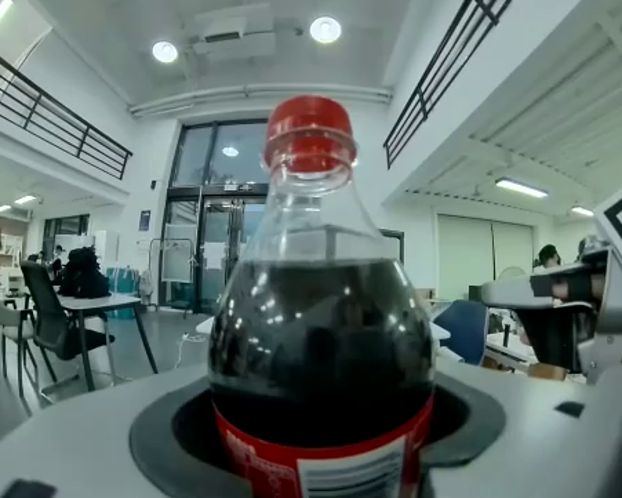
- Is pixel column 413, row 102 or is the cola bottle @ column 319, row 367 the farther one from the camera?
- I think pixel column 413, row 102.
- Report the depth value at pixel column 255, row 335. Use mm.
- I'd estimate 75 millimeters.
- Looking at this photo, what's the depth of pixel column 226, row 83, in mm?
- It's 3539 millimeters away.
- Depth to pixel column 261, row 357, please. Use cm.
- Looks like 7.1 centimeters.
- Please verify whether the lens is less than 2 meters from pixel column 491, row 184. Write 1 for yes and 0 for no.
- 0
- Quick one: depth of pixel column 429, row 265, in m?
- It's 3.742 meters away.
